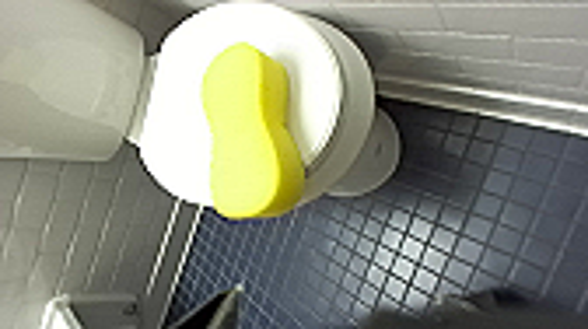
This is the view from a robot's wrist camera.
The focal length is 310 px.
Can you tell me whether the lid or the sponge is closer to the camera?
the sponge
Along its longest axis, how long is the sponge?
224 mm
